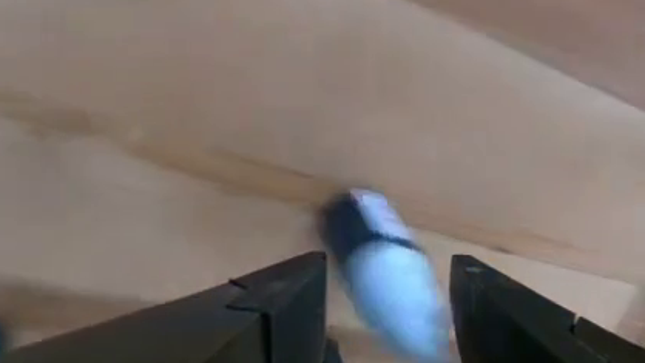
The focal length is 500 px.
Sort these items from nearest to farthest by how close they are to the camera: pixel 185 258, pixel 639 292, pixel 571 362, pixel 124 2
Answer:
1. pixel 571 362
2. pixel 124 2
3. pixel 185 258
4. pixel 639 292

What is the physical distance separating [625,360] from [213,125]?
8.7 cm

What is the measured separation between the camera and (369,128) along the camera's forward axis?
0.393 feet

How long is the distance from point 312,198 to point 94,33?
2.32 inches

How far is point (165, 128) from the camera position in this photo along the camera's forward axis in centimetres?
11.0

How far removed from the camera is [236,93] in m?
0.109

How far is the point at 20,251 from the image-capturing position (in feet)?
0.378

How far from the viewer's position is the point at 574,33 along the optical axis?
11.9 centimetres

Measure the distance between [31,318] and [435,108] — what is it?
4.34 inches

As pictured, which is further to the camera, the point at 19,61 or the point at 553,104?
the point at 553,104

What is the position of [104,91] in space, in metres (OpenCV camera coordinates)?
(-0.044, -0.018, 0.104)

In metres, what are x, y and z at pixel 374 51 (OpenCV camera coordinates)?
(0.012, -0.029, 0.111)

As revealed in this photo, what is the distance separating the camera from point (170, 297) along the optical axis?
0.129 meters

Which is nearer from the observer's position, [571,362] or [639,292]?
[571,362]

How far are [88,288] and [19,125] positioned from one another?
4.2cm

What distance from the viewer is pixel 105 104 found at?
105mm

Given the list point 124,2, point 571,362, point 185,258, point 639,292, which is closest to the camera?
point 571,362

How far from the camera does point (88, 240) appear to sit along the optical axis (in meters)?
0.118

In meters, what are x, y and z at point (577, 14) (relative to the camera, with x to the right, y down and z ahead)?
(0.061, -0.040, 0.117)

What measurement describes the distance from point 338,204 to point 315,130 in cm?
2.1

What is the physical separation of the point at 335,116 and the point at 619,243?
10.6 cm

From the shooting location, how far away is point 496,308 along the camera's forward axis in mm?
79

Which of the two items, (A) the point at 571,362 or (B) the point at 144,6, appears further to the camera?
(B) the point at 144,6
